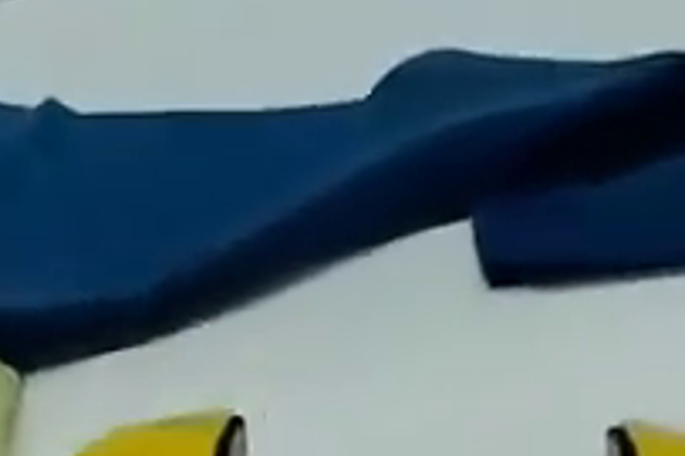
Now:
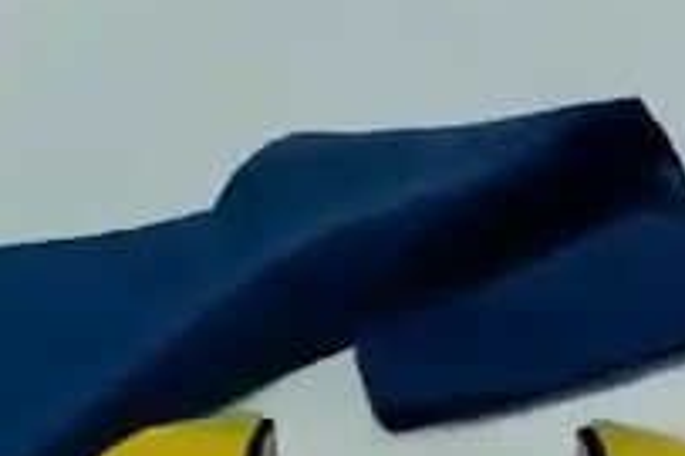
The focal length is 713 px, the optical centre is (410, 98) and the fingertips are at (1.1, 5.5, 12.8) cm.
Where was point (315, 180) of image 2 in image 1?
[454, 86]
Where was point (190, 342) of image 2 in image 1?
[326, 203]
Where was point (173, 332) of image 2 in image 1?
[311, 194]
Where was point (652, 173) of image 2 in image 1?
out of view
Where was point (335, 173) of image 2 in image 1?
[472, 83]
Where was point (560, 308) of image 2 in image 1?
[639, 207]
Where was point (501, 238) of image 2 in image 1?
[599, 145]
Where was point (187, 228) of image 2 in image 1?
[339, 111]
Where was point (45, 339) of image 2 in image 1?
[189, 191]
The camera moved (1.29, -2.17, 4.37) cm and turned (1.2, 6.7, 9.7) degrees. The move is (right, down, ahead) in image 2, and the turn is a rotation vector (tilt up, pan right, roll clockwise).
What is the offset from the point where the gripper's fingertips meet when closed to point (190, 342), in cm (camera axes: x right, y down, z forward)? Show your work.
Same point in image 1: (326, 203)
Lens distortion: too large to triangulate
Depth by eye ≈ 16.7 cm
Right of the camera ≈ -5.6 cm
Down from the camera ≈ 6.2 cm
Offset = (right, down, depth) - fingertips = (-5.6, 6.2, 16.7) - (1.1, 5.5, 12.8) = (-6.7, 0.7, 3.9) cm
Between the fingers? no
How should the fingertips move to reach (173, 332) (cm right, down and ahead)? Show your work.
Same point in image 1: (311, 194)
Lens distortion: too large to triangulate
Depth by eye ≈ 16.9 cm
Right of the camera ≈ -6.1 cm
Down from the camera ≈ 6.0 cm
Offset = (right, down, depth) - fingertips = (-6.1, 6.0, 16.9) - (1.1, 5.5, 12.8) = (-7.2, 0.5, 4.1) cm
Between the fingers? no
